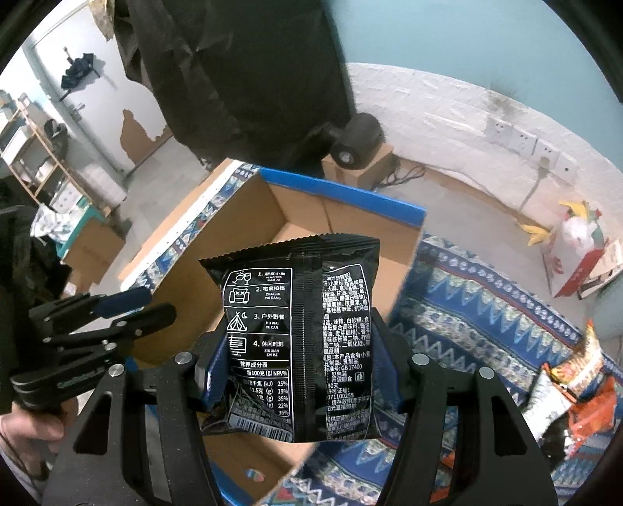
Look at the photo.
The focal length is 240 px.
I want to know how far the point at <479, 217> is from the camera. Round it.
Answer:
26 in
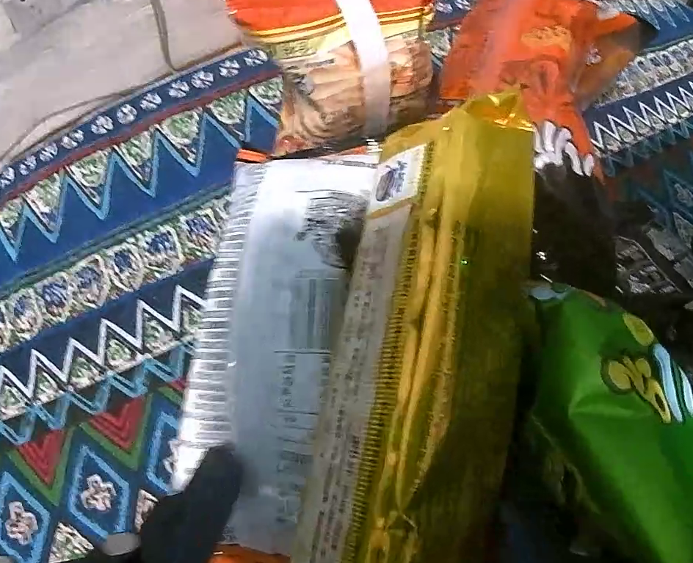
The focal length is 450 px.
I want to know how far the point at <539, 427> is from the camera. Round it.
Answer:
3 in
